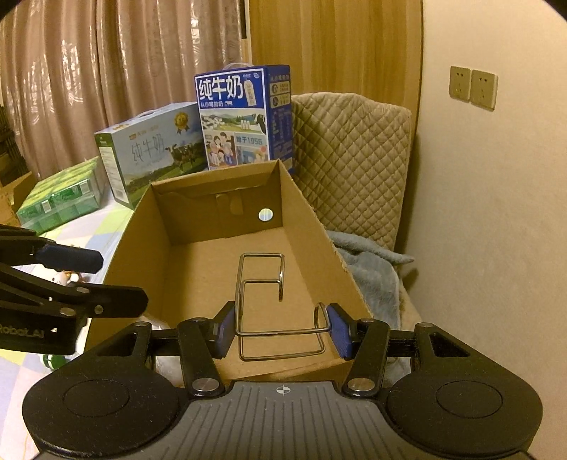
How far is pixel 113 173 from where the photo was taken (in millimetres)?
531

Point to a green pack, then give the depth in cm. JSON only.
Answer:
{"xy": [60, 198], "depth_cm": 51.1}

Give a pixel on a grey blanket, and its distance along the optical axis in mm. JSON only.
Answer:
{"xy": [372, 265], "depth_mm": 731}

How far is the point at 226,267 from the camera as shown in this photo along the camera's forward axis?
0.406m

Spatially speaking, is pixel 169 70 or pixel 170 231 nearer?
pixel 170 231

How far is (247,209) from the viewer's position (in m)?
0.440

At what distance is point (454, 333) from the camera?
0.636 metres

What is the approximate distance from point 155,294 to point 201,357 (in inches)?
11.82

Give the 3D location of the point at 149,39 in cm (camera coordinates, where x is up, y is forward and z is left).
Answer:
(117.7, 102.4, 76.3)

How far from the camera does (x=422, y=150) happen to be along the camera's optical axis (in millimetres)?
714

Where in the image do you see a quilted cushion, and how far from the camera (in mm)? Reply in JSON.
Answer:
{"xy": [351, 159], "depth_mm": 692}

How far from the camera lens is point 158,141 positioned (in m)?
0.563

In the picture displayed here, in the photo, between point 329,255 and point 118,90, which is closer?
point 329,255

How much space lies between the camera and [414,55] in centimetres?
55.9

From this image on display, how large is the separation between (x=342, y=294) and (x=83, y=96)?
5.995 ft

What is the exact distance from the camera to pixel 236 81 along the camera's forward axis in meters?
0.485

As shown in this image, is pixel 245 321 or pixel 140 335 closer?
pixel 140 335

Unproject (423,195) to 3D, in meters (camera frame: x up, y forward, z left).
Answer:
(0.158, 0.754, -0.451)

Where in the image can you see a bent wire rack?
(262, 281)

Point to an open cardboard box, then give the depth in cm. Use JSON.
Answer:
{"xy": [308, 219], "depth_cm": 28.7}

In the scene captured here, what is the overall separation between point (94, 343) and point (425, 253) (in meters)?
0.881

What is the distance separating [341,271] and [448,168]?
614 millimetres
